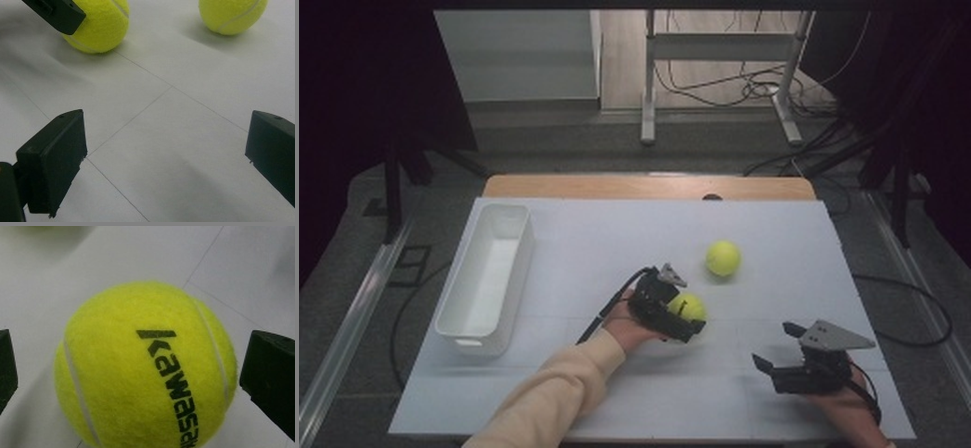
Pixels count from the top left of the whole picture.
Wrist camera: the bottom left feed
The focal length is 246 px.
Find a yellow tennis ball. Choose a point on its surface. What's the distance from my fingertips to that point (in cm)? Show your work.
Where the fingertips would meet: at (123, 351), depth ≈ 10.8 cm
Yellow tennis ball: at (145, 373), depth ≈ 6.3 cm
Forward = object depth - fingertip depth = 6.3 - 10.8 = -4.5 cm
Right of the fingertips ≈ 0.4 cm
Down from the fingertips ≈ 0.8 cm
Distance = √(forward² + right² + down²) = √((-4.5)² + 0.4² + 0.8²) = 4.6 cm
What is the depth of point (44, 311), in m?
0.135
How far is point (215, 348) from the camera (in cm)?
7.0
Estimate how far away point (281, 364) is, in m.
0.075
